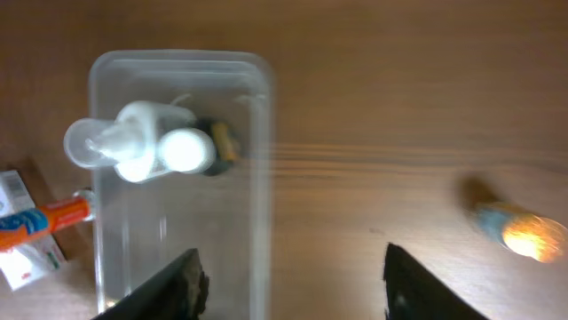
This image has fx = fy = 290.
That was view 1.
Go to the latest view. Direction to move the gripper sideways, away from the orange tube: right.
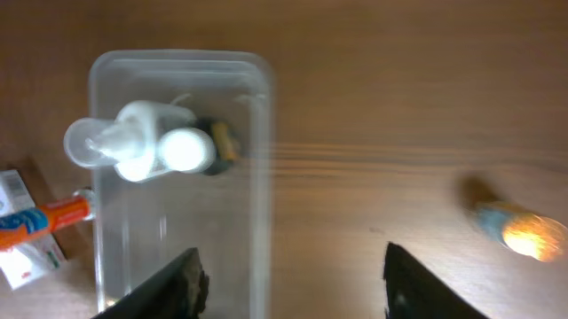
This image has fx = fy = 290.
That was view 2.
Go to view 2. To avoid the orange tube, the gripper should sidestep right.
